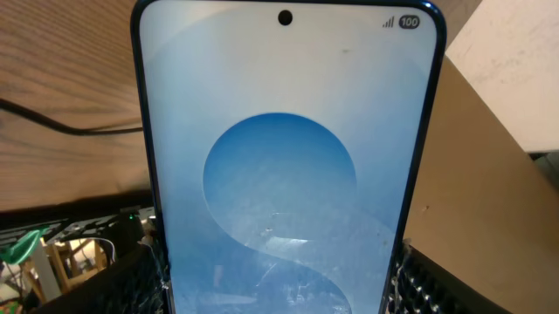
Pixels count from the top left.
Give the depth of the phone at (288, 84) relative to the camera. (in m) 0.074
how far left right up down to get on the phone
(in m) right: 0.003; up: 0.057
